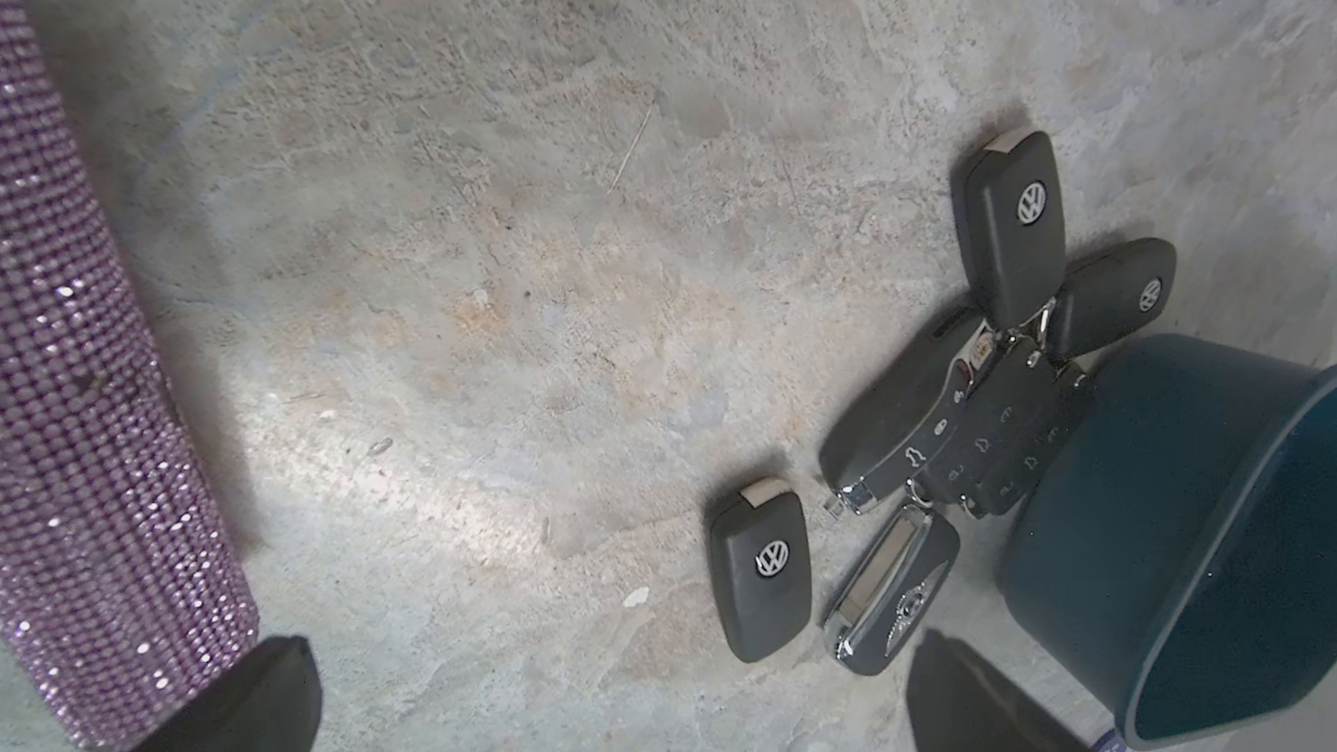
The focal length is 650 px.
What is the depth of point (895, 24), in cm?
18.2
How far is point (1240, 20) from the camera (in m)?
0.246
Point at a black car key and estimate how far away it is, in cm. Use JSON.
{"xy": [1009, 200], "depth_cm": 20.1}
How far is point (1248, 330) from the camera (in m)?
0.330
